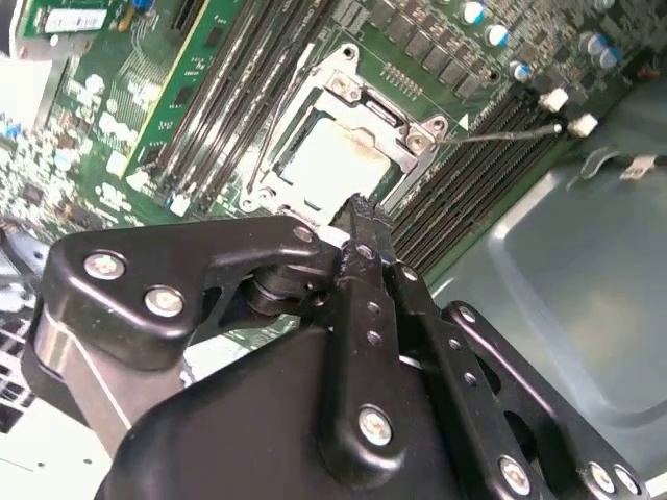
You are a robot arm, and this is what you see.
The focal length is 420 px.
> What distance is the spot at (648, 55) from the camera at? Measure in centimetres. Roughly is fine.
Somewhere near 19 cm.
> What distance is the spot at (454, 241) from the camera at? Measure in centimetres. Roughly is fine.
Somewhere near 24 cm.
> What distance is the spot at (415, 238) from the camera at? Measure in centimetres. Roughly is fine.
Somewhere near 24 cm.
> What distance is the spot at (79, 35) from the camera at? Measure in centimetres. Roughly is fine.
Somewhere near 16 cm.
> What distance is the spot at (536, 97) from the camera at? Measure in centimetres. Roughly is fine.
Somewhere near 19 cm.
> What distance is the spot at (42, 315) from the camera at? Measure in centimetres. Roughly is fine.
Somewhere near 7 cm.
